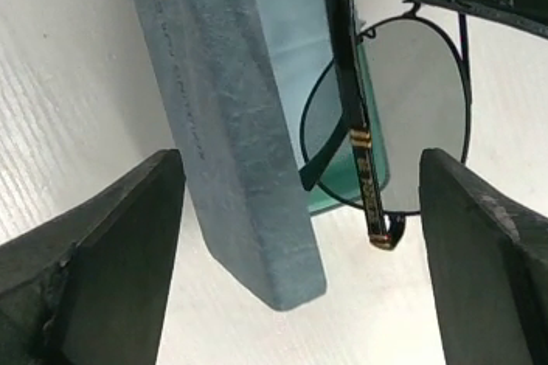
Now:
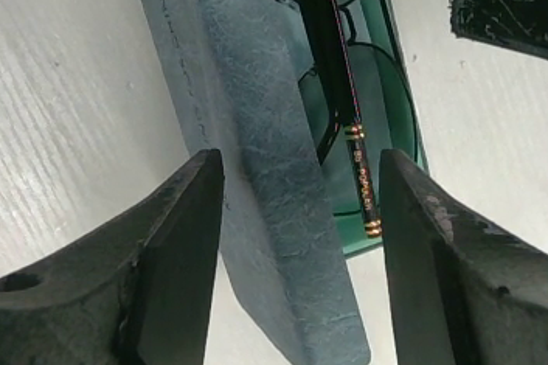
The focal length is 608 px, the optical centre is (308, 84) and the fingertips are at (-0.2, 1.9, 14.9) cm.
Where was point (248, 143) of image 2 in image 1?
[222, 88]
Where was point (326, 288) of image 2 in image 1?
[288, 220]
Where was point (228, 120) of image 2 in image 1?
[205, 70]
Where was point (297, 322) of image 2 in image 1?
[261, 251]
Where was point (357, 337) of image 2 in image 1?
[315, 267]
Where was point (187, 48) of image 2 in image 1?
[169, 11]
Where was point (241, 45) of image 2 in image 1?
[218, 4]
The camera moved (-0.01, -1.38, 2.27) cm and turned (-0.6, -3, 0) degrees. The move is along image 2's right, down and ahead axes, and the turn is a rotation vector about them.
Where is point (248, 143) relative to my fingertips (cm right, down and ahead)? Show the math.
Match in image 1: (222, 88)
Lens distortion: small
Corrected for the turn = (222, 88) rotated by (0.6, 3, 0) degrees = (254, 82)
Shift in y = 82 - 143 = -61 px
Pixels from centre = 82 - 84 = -2 px
Depth = (focal length × move down - pixels from centre × move ahead) / shift = (608 × (-1.38) - (-2) × 2.27) / (-61) = (-839.04 - (-4.54)) / (-61) = -834.5 / (-61) = 13.7 cm
Right of the camera = (x - centre x) × depth / focal length = (248 - 308) × 13.7 / 608 = -1.4 cm
Down from the camera = (y - centre y) × depth / focal length = (143 - 84) × 13.7 / 608 = 1.3 cm
From the fingertips = (right, down, depth) - fingertips = (-1.4, 1.3, 13.7) - (-0.2, 1.9, 14.9) = (-1.2, -0.6, -1.2) cm
Between the fingers? maybe
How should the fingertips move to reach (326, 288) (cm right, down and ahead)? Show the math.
Match in image 1: (288, 220)
Lens distortion: small
Corrected for the turn = (288, 220) rotated by (0.6, 3, 0) degrees = (320, 213)
Shift in y = 213 - 288 = -75 px
Pixels from centre = 213 - 84 = 129 px
Depth = (focal length × move down - pixels from centre × move ahead) / shift = (608 × (-1.38) - 129 × 2.27) / (-75) = (-839.04 - 292.83) / (-75) = -1131.87 / (-75) = 15.1 cm
Right of the camera = (x - centre x) × depth / focal length = (326 - 308) × 15.1 / 608 = 0.4 cm
Down from the camera = (y - centre y) × depth / focal length = (288 - 84) × 15.1 / 608 = 5.1 cm
From the fingertips = (right, down, depth) - fingertips = (0.4, 5.1, 15.1) - (-0.2, 1.9, 14.9) = (0.6, 3.2, 0.2) cm
Between the fingers? no
